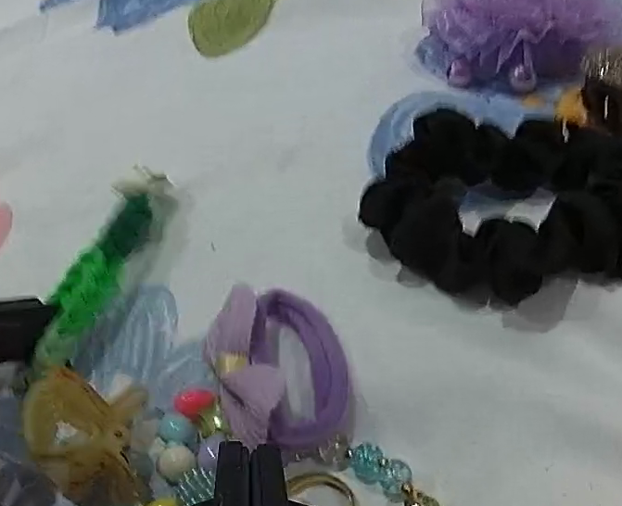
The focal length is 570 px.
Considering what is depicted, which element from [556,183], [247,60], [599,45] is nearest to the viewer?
[556,183]

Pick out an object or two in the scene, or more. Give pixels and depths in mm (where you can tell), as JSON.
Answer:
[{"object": "beaded bracelet", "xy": [394, 490]}, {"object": "purple bow hair tie", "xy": [274, 371]}, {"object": "black scrunchie", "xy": [508, 220], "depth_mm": 140}]

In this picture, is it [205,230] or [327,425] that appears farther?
[205,230]

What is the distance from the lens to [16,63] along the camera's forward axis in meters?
0.34

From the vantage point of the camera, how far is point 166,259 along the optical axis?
7.74 inches

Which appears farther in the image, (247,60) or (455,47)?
(247,60)

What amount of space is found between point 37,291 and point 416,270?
0.15m

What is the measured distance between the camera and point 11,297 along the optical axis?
0.705 ft

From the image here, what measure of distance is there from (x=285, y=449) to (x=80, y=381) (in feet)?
0.19

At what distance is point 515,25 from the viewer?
0.630 feet

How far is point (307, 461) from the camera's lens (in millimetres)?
138

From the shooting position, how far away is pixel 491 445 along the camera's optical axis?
0.416ft

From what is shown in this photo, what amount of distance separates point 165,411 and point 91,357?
0.132 feet

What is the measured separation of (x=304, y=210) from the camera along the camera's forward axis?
0.19 m

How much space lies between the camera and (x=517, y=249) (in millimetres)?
137

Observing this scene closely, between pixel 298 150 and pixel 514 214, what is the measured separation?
0.283ft

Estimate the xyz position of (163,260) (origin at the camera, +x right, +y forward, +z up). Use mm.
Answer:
(-52, 197, -2)

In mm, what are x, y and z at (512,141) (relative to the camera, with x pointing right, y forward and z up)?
(58, 156, 33)
